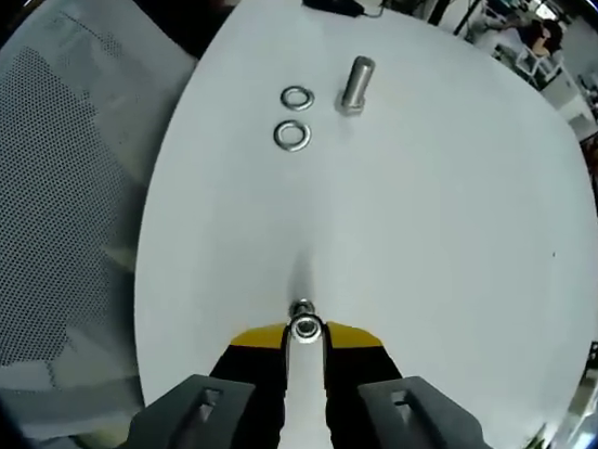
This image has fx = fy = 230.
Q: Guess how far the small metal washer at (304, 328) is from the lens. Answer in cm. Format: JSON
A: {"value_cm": 12.0}
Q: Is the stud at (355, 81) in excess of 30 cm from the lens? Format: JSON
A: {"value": false}
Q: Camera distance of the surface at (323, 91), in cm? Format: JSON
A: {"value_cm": 22.4}
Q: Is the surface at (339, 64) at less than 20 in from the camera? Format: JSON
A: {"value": true}
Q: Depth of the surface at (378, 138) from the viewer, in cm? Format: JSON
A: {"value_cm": 21.4}
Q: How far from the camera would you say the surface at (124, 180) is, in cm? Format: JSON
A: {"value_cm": 19.0}
